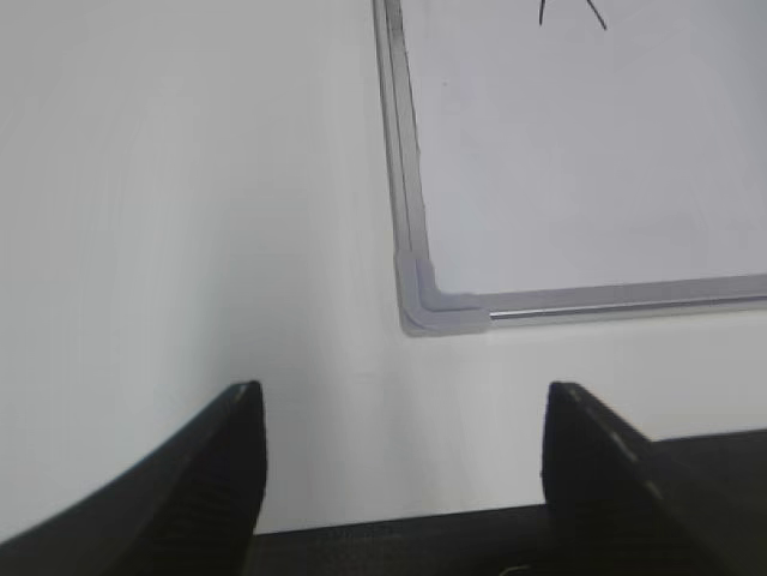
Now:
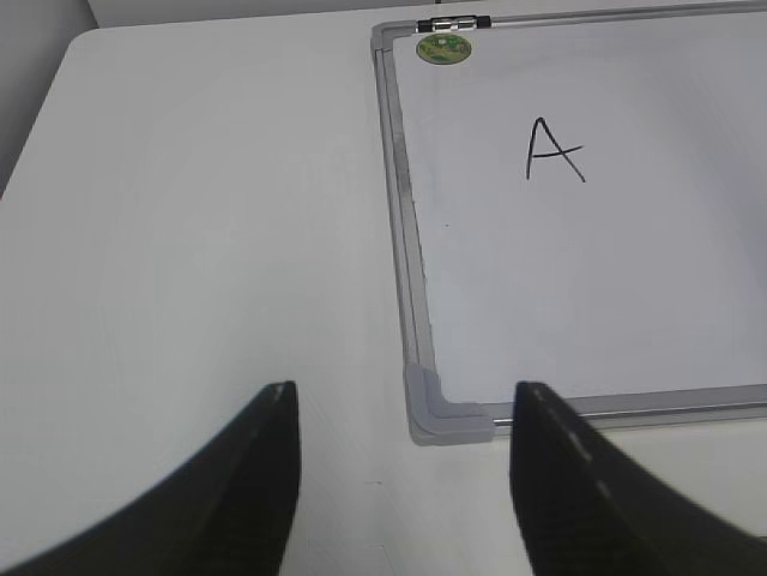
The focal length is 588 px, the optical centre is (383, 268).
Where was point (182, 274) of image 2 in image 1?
[140, 141]
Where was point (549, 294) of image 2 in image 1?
[556, 171]
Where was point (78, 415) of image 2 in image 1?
[40, 305]
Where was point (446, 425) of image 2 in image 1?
[439, 318]
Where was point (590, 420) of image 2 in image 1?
[590, 312]
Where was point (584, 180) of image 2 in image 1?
[605, 28]
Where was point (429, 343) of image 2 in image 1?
[422, 228]
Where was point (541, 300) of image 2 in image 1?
[546, 178]
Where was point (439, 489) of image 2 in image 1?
[430, 382]
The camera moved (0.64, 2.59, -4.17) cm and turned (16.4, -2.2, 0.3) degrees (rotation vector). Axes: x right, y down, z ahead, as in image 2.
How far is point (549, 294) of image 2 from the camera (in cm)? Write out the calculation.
In image 1: (556, 171)
Lens distortion: small
Without the rotation = (556, 171) rotated by (-16.4, 2.2, -0.3) degrees = (580, 339)
Parallax in y = 339 - 294 = 45 px
Pixels from centre = 339 - 268 = 71 px
Depth = (focal length * move down - pixels from centre * move ahead) / parallax = (588 * 2.59 - 71 * (-4.17)) / 45 = (1522.92 - (-296.07)) / 45 = 1818.99 / 45 = 40.4 cm
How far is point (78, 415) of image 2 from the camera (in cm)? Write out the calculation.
In image 1: (40, 305)
Lens distortion: small
Without the rotation = (40, 305) rotated by (-16.4, 2.2, -0.3) degrees = (50, 481)
Parallax in y = 481 - 415 = 66 px
Pixels from centre = 481 - 268 = 213 px
Depth = (focal length * move down - pixels from centre * move ahead) / parallax = (588 * 2.59 - 213 * (-4.17)) / 66 = (1522.92 - (-888.21)) / 66 = 2411.13 / 66 = 36.5 cm
